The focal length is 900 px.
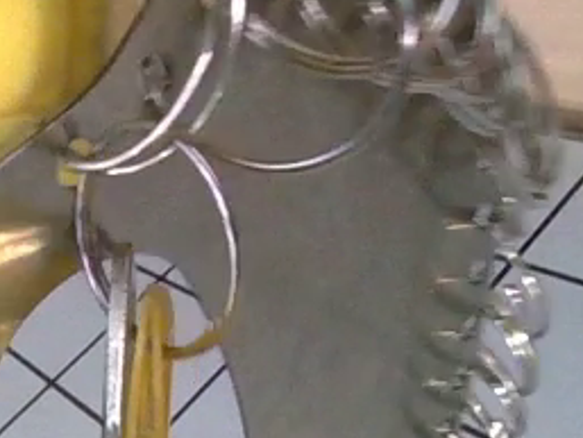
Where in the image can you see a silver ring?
(116, 337)

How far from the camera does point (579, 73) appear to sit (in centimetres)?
56.5

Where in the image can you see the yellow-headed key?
[153, 384]

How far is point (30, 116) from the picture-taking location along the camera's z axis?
6.5 centimetres

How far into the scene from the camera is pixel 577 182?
0.54 metres

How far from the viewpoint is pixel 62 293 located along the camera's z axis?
622 mm

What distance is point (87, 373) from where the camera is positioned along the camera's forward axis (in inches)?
21.66
